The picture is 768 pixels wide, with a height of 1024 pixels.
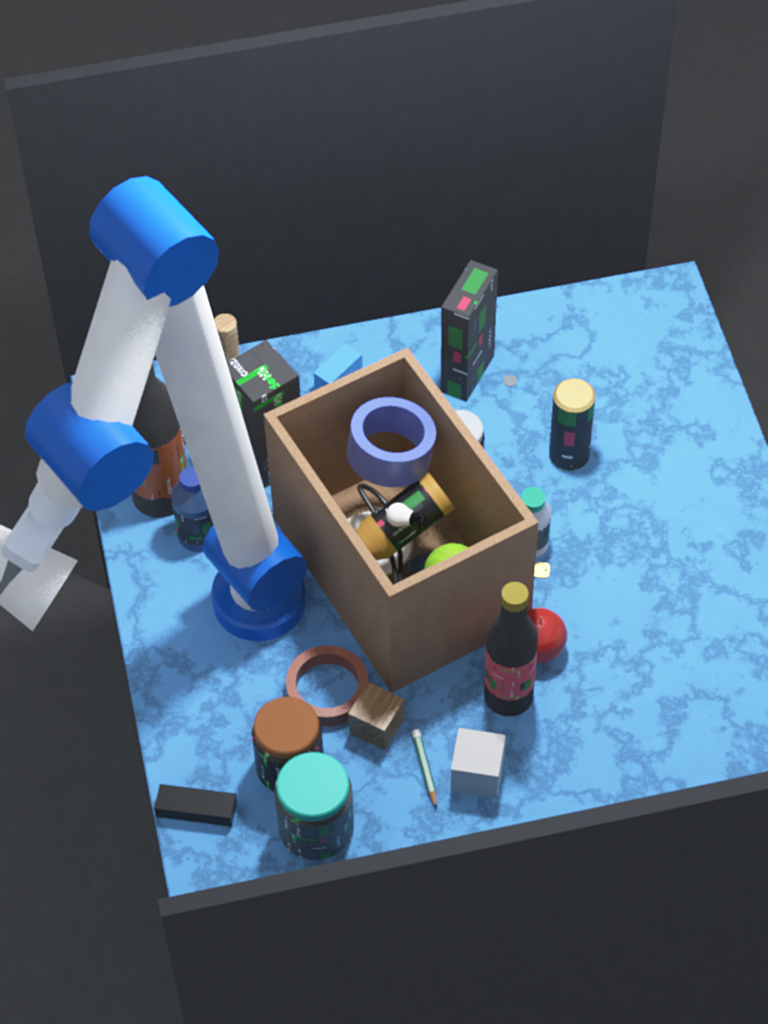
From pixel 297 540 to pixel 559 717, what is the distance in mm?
399

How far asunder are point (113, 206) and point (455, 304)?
2.556 ft

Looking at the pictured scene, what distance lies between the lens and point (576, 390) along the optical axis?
9.677 feet

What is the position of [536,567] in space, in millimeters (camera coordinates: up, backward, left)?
(-70, -2958, -191)

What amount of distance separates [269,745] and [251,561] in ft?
0.746

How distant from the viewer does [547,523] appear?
292.1 cm

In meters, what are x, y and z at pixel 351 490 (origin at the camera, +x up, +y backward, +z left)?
(0.028, -3.028, 0.042)

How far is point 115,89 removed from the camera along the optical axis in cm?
302.4

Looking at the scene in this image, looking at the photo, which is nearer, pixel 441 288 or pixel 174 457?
pixel 174 457

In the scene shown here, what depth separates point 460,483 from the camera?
9.488 feet

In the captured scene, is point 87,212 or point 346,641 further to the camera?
point 87,212

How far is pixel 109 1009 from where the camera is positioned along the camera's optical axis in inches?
139.09

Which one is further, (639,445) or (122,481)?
(639,445)

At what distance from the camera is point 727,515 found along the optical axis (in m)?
3.002

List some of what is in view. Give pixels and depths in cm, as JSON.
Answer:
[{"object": "pencil", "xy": [424, 765], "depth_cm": 279.4}]

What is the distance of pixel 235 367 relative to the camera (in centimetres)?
290.8

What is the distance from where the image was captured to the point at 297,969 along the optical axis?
261.2 cm

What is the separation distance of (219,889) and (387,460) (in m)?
0.606
